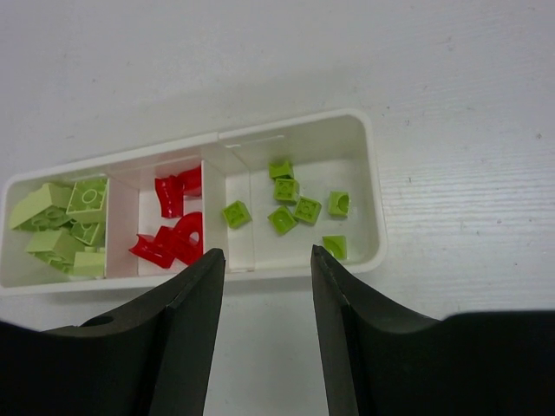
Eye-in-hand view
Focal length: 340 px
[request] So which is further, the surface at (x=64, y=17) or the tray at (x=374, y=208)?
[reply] The surface at (x=64, y=17).
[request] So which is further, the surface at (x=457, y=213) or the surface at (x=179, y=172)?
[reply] The surface at (x=179, y=172).
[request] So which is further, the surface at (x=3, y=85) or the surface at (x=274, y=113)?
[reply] The surface at (x=3, y=85).
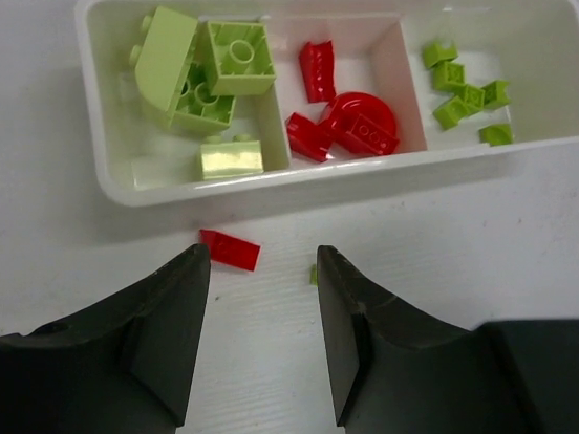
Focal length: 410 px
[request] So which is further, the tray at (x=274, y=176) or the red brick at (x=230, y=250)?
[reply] The red brick.
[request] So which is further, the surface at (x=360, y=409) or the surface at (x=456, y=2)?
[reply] The surface at (x=456, y=2).
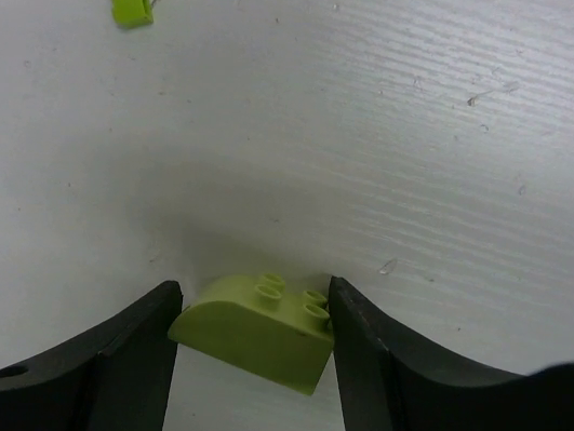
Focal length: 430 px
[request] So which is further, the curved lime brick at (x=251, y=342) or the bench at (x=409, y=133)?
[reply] The bench.
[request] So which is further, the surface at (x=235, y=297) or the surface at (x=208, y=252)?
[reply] The surface at (x=208, y=252).
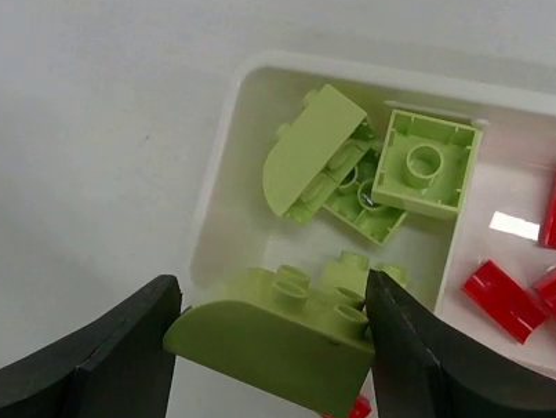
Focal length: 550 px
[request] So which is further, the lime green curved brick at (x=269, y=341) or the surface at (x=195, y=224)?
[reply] The surface at (x=195, y=224).
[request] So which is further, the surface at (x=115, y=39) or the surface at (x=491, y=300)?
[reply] The surface at (x=115, y=39).
